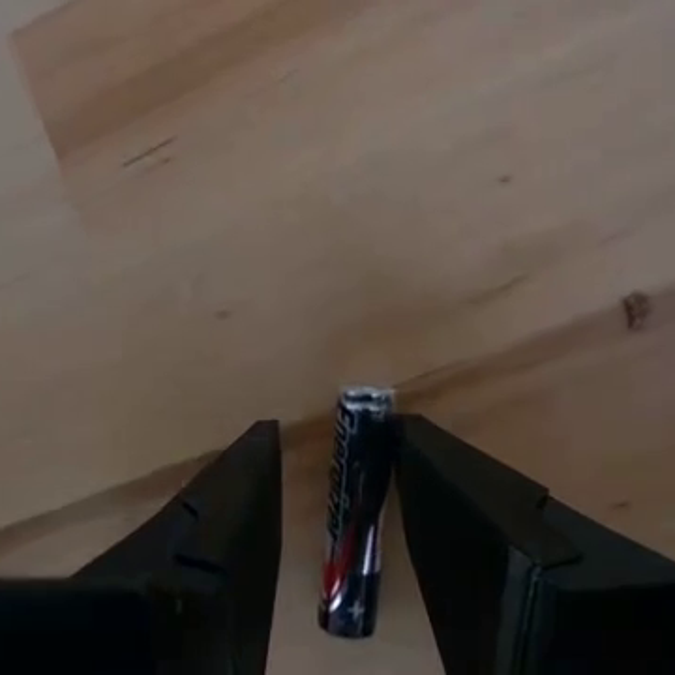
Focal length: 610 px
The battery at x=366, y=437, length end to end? approx. 0.044 m
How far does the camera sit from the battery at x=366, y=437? approx. 0.105 m
